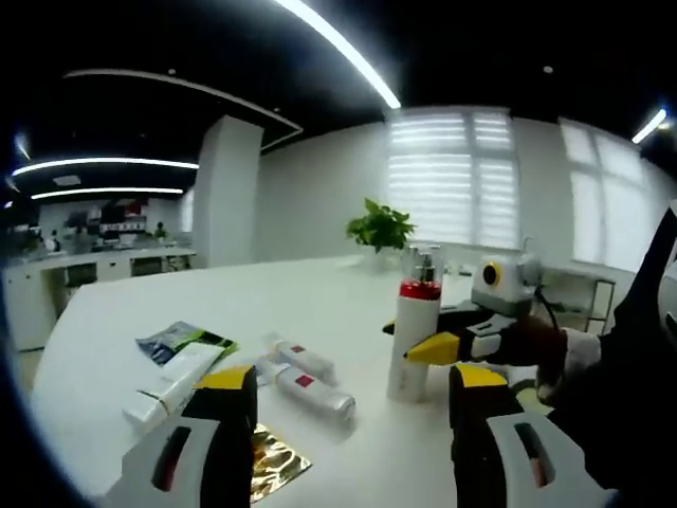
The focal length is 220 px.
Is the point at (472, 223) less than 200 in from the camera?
Yes.
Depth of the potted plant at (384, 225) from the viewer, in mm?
Its depth is about 1103 mm.
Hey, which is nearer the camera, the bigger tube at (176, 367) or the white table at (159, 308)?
The nearer one is the bigger tube.
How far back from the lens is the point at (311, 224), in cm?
The point at (311, 224) sits about 319.0 cm away.
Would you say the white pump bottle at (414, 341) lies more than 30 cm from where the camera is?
No.
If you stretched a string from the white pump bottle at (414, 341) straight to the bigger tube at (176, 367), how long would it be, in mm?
The distance is about 265 mm.
